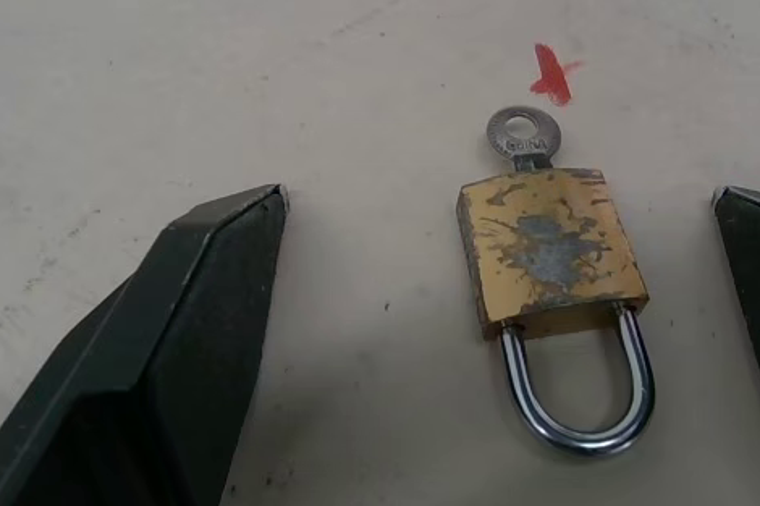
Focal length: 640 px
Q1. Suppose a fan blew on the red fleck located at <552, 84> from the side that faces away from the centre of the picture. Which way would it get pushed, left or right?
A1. left

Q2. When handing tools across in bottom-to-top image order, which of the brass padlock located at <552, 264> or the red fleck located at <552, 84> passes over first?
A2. the brass padlock

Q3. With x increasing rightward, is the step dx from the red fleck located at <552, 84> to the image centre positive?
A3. no

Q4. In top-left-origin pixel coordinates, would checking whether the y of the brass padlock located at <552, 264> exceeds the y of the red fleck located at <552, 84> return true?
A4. yes

